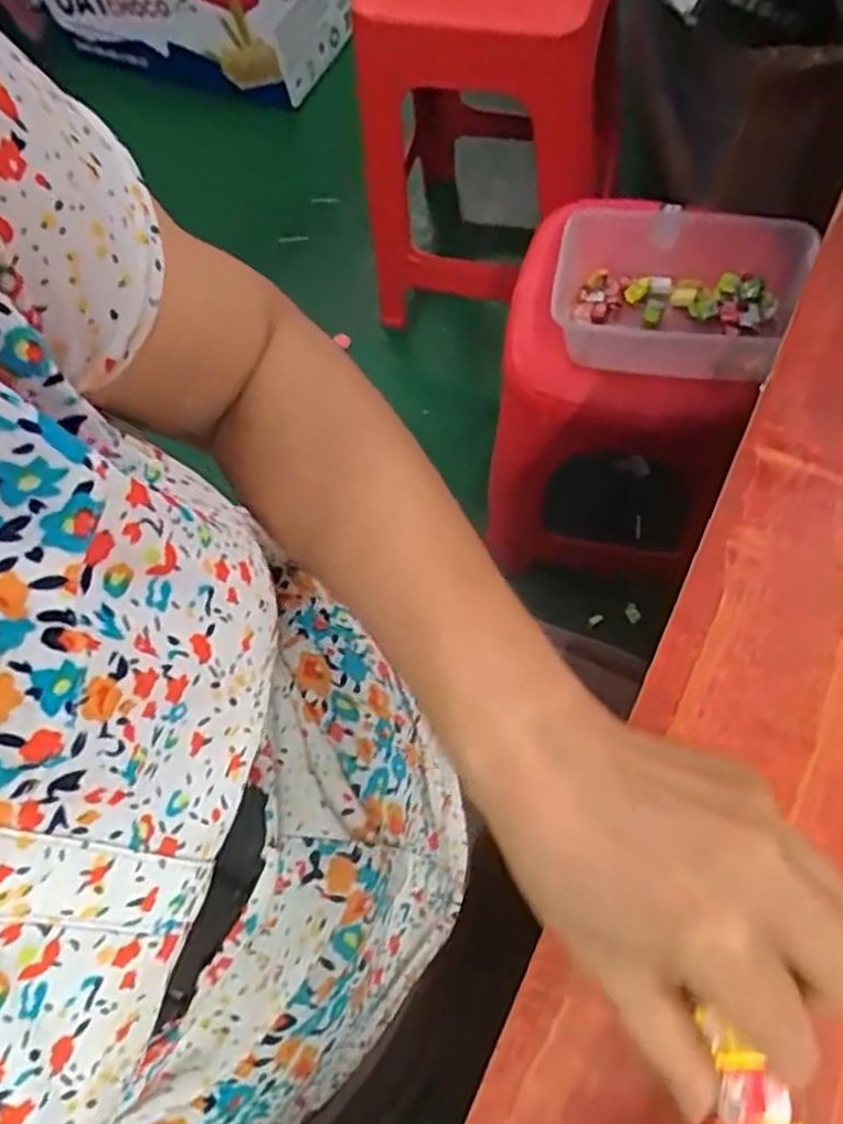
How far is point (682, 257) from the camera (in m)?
0.71
